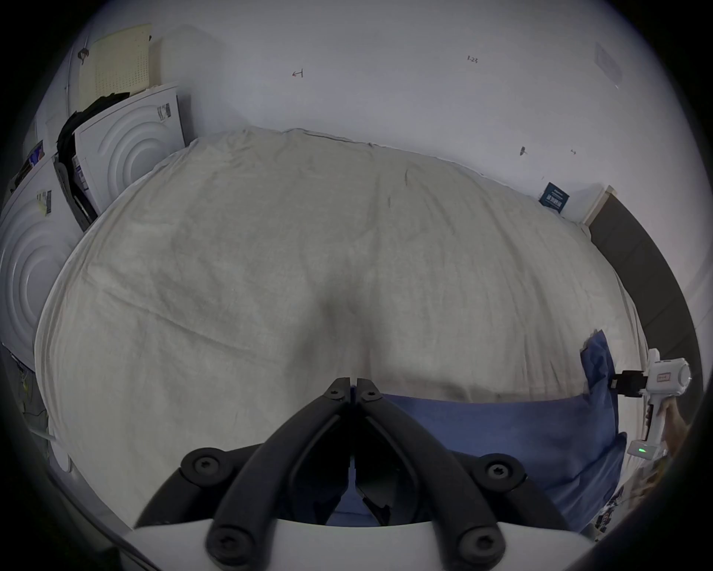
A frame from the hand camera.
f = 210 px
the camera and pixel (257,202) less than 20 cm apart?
No.
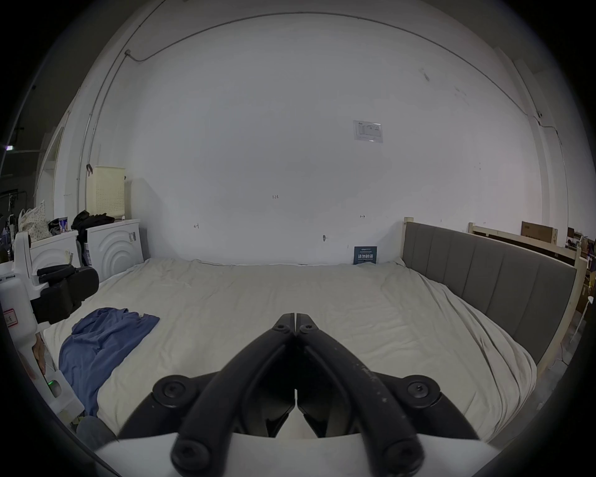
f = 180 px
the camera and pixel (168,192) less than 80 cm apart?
No.
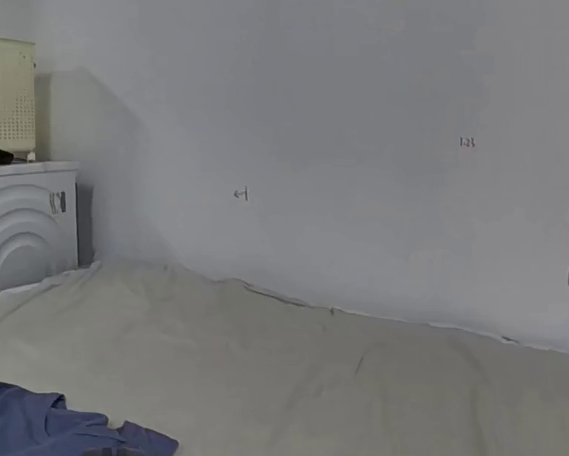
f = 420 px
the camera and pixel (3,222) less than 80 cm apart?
No.
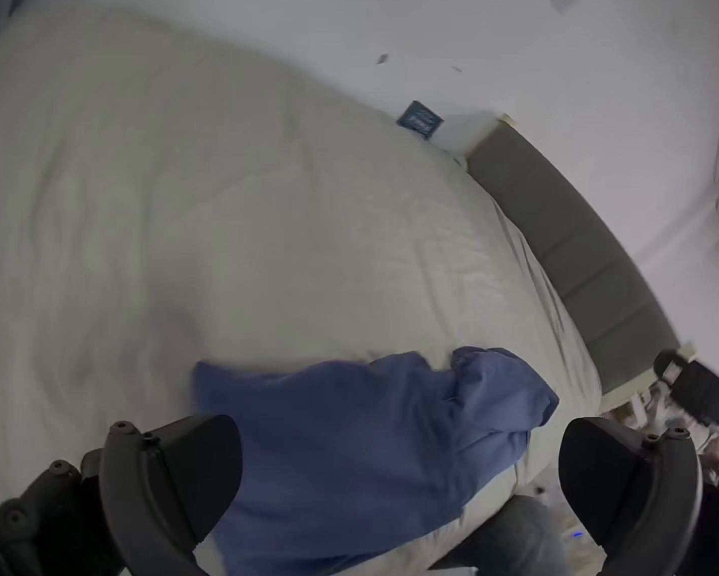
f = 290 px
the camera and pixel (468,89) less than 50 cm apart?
No.
